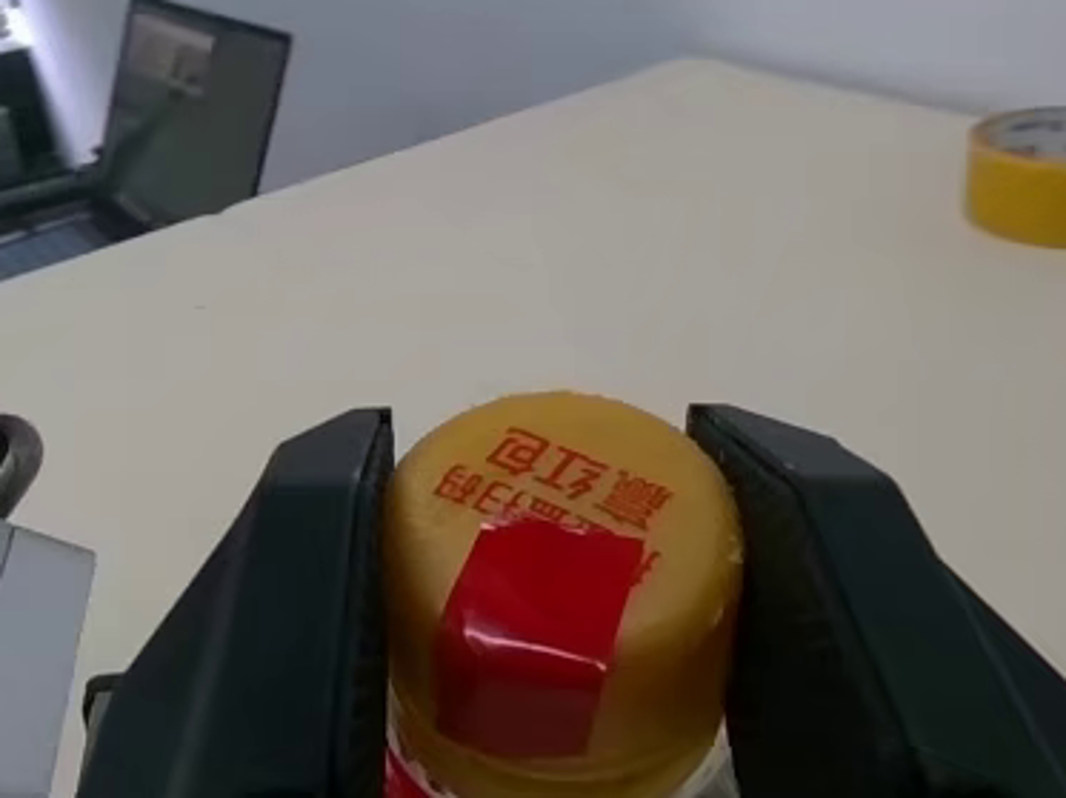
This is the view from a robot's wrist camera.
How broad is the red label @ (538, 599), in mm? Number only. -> 11
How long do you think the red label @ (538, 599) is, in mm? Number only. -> 17
